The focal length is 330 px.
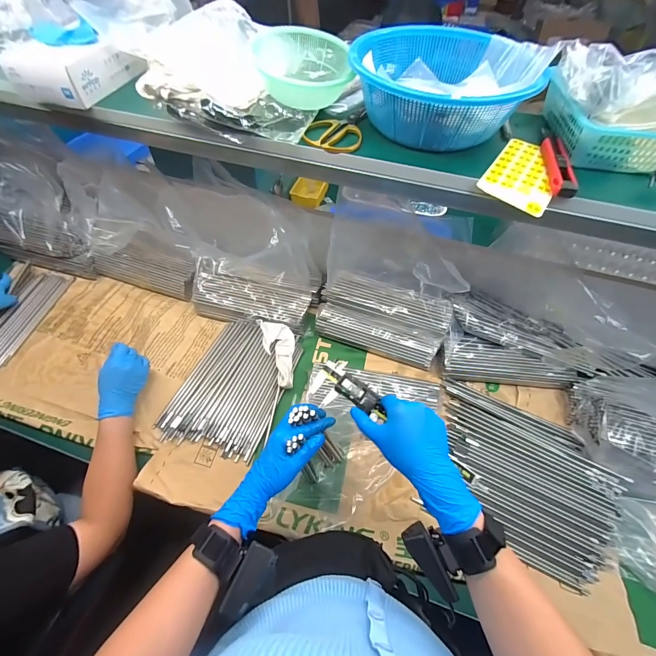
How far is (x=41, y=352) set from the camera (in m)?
0.788

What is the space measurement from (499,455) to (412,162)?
1.846ft

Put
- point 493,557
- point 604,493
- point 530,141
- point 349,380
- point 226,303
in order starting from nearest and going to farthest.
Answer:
point 493,557 < point 349,380 < point 530,141 < point 604,493 < point 226,303

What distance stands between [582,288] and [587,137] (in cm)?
25.8

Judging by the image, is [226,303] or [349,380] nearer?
[349,380]

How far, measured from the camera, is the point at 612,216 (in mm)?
447

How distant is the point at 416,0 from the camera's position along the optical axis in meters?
0.872

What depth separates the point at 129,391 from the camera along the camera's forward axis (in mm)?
657

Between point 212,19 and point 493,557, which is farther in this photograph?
point 212,19

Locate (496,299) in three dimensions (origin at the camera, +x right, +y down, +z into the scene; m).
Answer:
(0.375, -0.063, 0.738)

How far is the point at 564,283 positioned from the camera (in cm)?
62.4

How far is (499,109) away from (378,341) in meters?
0.484

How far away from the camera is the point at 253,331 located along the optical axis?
78.2 cm

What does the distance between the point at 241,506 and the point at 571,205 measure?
576 millimetres

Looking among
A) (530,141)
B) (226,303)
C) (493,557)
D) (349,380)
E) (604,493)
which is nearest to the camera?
(493,557)

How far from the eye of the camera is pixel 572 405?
714 mm

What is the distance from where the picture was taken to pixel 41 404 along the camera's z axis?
72.3 centimetres

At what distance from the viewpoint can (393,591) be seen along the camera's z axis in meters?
0.478

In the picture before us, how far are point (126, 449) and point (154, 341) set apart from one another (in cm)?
25.5

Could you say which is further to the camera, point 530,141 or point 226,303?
point 226,303

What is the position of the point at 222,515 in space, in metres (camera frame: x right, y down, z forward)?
(-0.123, 0.219, 0.389)

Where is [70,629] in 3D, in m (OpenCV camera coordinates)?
(-0.548, 0.640, 0.706)

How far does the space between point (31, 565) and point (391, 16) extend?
1433mm
